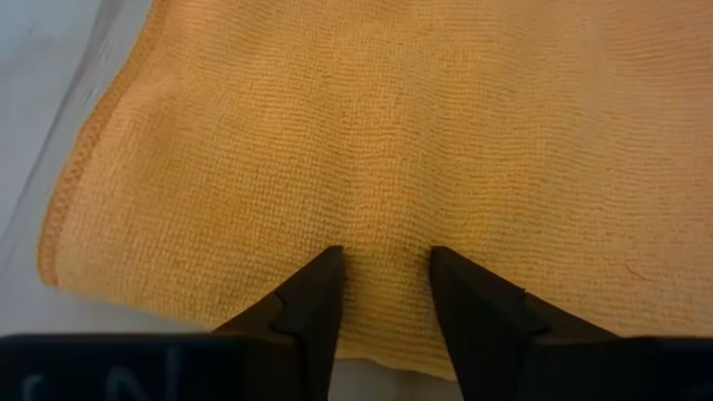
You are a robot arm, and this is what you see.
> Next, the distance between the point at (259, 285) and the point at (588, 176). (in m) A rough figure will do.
0.11 meters.
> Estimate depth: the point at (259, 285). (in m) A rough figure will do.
0.10 meters.
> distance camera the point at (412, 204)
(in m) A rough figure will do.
0.11 meters.
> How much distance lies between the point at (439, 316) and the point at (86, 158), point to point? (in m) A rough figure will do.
0.11 meters.
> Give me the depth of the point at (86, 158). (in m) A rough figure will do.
0.11 meters.
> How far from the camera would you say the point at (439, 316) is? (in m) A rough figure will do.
0.10 meters.
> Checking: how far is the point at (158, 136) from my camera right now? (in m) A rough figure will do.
0.11 meters.
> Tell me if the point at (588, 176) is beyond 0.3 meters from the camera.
No.
